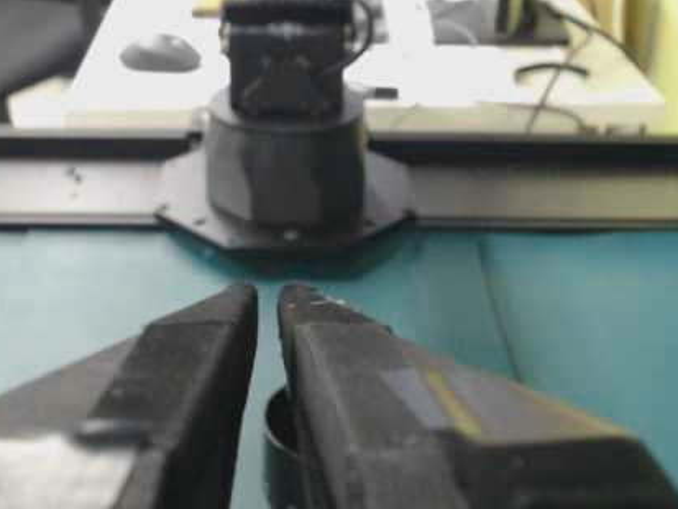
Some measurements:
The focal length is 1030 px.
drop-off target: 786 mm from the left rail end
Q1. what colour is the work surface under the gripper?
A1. teal / blue-green

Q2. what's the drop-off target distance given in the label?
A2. 786 mm

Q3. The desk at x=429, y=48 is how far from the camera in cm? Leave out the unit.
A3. 144.2

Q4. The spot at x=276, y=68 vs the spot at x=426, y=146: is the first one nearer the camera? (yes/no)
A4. yes

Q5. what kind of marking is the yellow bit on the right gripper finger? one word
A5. stripe

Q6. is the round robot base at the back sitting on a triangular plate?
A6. No, the plate under it has more than three sides, roughly octagonal.

